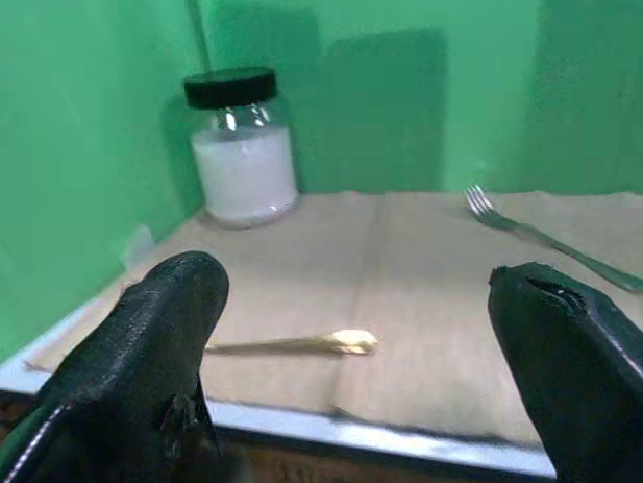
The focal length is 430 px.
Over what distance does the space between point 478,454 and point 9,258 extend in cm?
36.6

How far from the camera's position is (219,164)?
18.24 inches

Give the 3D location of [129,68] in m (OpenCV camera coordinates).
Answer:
(-0.190, -0.171, 0.415)

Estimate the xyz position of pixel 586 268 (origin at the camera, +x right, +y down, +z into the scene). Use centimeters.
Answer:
(21.2, 2.2, 33.8)

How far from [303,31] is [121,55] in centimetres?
18.9

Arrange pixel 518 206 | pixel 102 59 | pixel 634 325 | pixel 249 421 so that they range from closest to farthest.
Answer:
pixel 634 325 → pixel 249 421 → pixel 102 59 → pixel 518 206

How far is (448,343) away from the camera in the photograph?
0.288m

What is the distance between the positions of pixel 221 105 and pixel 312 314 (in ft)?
0.768

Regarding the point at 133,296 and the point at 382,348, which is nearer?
the point at 133,296

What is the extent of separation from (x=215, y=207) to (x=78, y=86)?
0.183m

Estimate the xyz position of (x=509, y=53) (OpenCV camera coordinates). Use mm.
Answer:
(184, -184, 413)

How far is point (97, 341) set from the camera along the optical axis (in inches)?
2.52

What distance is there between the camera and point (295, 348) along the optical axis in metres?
0.306

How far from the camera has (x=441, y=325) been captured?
305 mm

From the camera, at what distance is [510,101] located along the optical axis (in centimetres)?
43.2

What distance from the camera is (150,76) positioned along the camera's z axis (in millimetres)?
438

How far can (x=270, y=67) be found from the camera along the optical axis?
491 millimetres

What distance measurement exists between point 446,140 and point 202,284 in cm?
43.2

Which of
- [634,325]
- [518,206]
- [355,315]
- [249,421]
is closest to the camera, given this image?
[634,325]

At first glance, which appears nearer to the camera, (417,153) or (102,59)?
(102,59)

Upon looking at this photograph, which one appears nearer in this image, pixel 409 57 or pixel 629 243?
pixel 629 243

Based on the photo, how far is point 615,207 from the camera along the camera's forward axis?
1.380ft

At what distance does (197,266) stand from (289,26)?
1.458 ft
